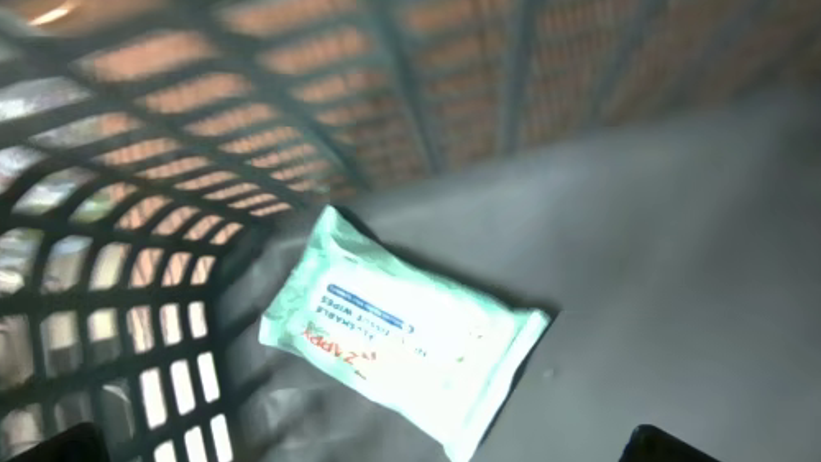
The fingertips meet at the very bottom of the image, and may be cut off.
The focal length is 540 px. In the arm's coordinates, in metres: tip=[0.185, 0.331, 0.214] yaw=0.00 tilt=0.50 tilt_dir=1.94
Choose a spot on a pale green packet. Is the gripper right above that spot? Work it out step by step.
Pale green packet: pixel (416, 339)
Spot straight below the gripper: (425, 336)
Offset right in the image ≈ -0.005 m
Offset up in the image ≈ -0.002 m
Image right, in the arm's axes = (cos(yaw), sin(yaw)) = (cos(0.00), sin(0.00)) = (1.000, 0.000)
Image up, in the arm's axes = (-sin(yaw), cos(yaw)) = (0.000, 1.000)
Move = offset right × image right + offset up × image up = -0.005 × (1.000, 0.000) + (-0.002) × (0.000, 1.000) = (-0.005, -0.002) m
Target = tip + move = (0.185, 0.331) + (-0.005, -0.002) = (0.180, 0.329) m
Length of the move = √((-0.005)² + (-0.002)²) = 0.005 m
Lined up (within 0.02 m)? 0.005 < 0.02, so yes
